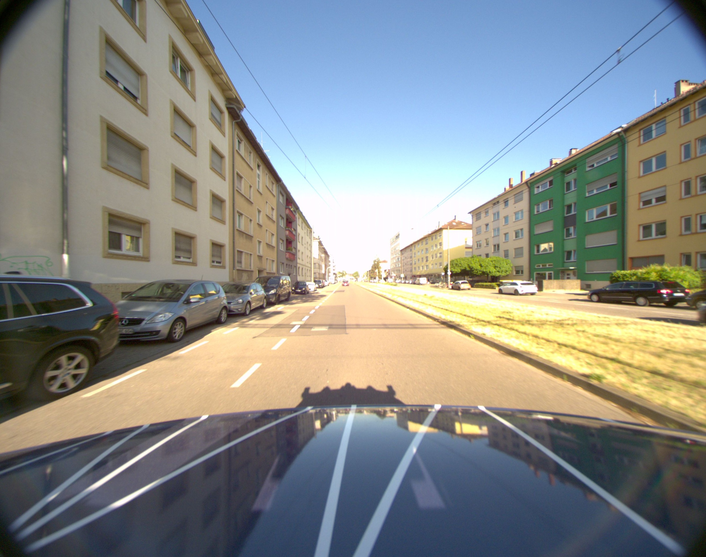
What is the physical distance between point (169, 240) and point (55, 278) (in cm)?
503

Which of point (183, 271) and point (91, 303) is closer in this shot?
point (91, 303)

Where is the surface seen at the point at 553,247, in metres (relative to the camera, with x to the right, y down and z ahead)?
(27.67, -4.68, 34.47)

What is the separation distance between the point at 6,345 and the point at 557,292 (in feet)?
109

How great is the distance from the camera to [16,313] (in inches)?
122

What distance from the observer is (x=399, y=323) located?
8.86 meters

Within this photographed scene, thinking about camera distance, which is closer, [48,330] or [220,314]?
[48,330]

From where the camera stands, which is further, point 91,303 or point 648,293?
point 648,293

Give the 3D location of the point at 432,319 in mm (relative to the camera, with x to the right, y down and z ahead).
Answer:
(2794, 1375, 8863)

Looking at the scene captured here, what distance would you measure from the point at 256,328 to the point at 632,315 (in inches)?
624

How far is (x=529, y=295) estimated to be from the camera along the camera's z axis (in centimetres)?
2362

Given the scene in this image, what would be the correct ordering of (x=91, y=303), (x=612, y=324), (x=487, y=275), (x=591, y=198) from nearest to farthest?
(x=91, y=303)
(x=612, y=324)
(x=591, y=198)
(x=487, y=275)

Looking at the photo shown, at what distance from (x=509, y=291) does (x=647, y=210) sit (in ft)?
41.6

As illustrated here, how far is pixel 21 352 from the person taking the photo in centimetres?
303

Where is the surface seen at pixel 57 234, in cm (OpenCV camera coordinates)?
(-874, -138, 730)

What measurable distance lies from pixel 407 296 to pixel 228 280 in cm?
1321

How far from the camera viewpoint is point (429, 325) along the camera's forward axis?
326 inches

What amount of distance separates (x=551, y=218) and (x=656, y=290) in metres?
21.8

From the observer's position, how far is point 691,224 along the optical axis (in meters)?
19.0

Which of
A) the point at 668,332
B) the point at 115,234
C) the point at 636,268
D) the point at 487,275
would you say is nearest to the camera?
the point at 668,332

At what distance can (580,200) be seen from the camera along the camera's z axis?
91.8 feet

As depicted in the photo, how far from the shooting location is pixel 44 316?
3.39m

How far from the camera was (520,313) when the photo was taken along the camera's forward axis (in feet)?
31.5
